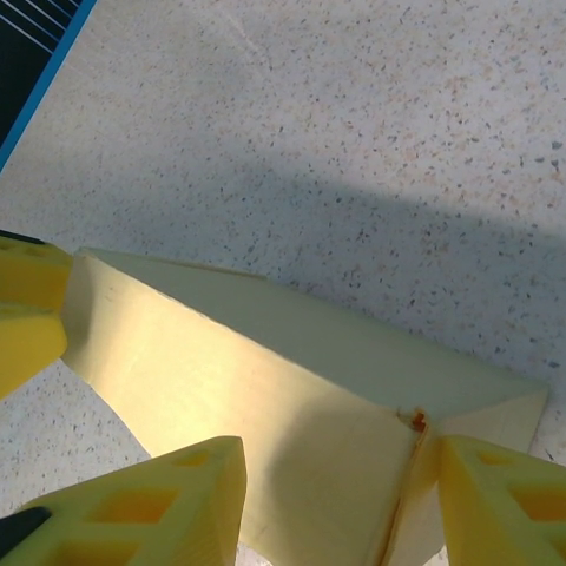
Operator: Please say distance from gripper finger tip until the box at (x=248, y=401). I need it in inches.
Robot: 1.1
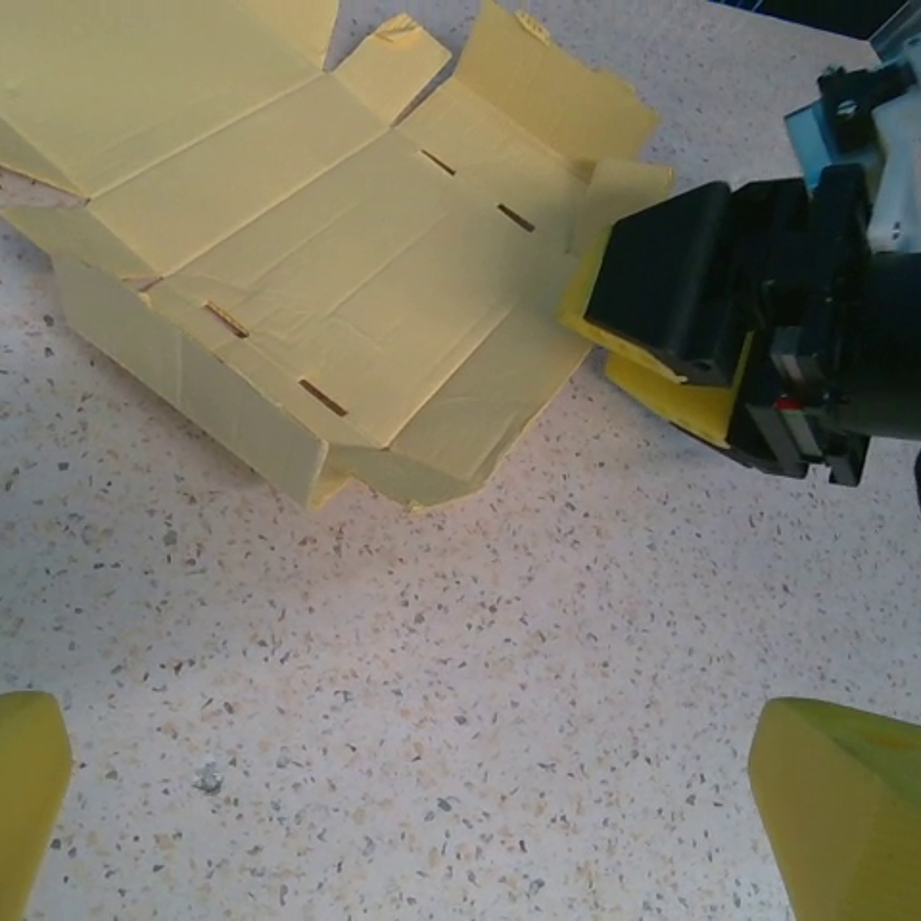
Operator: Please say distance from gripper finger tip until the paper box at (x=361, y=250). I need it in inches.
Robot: 9.7
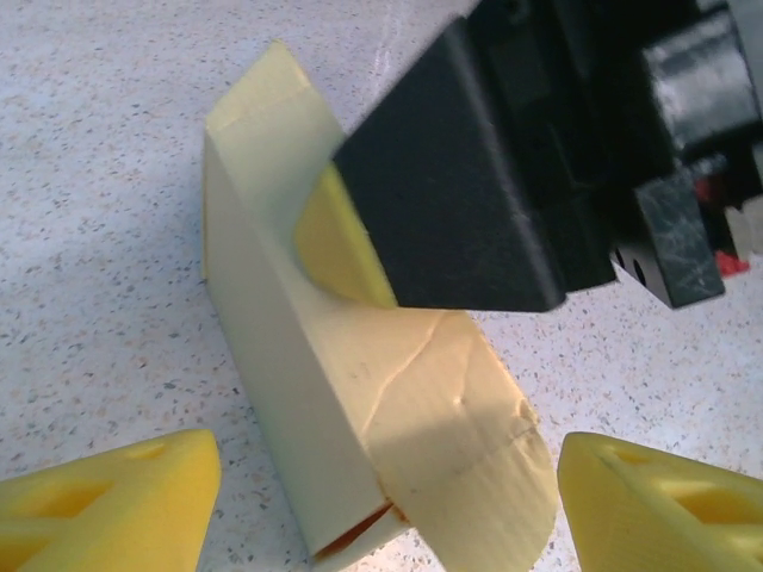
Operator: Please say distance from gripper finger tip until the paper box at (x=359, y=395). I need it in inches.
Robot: 1.0
